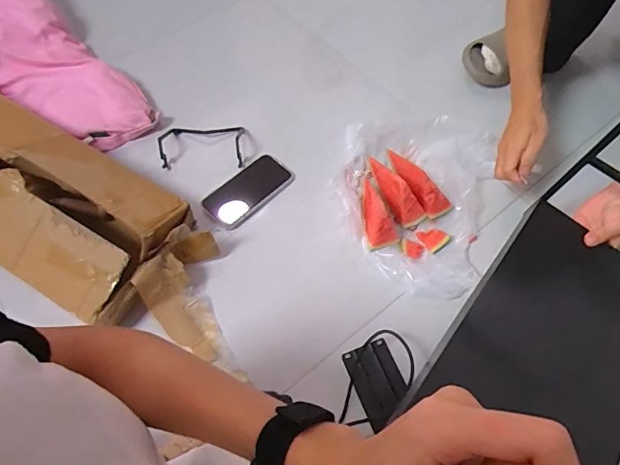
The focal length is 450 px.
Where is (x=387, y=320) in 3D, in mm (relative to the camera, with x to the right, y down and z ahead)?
(122, 139, 710)

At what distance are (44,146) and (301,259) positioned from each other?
47.6 centimetres

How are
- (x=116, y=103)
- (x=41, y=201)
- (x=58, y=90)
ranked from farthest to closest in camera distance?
(x=58, y=90) → (x=116, y=103) → (x=41, y=201)

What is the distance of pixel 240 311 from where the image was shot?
0.753 metres

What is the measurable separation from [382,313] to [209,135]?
487 mm

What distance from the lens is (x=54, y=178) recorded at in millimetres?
728

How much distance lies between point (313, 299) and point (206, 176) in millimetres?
345

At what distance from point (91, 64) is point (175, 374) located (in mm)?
869

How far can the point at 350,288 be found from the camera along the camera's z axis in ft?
2.409

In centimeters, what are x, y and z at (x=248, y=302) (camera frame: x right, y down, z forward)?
(-10.4, 11.9, 75.8)

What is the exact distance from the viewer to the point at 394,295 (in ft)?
2.329

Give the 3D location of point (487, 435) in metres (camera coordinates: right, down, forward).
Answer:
(0.073, 0.084, 0.186)

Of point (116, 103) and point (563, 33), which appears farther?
point (116, 103)

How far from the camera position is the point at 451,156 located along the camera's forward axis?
849 mm

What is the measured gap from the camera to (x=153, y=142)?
0.882 m

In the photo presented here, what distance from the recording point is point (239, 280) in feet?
2.522

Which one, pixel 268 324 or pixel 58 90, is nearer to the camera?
pixel 268 324

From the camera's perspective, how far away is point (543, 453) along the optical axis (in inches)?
6.87

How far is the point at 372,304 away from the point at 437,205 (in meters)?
0.204

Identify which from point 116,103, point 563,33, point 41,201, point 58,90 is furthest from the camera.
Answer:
point 58,90

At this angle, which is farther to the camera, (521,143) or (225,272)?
(225,272)

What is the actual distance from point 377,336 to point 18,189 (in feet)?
1.940

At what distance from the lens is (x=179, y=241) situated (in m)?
0.708
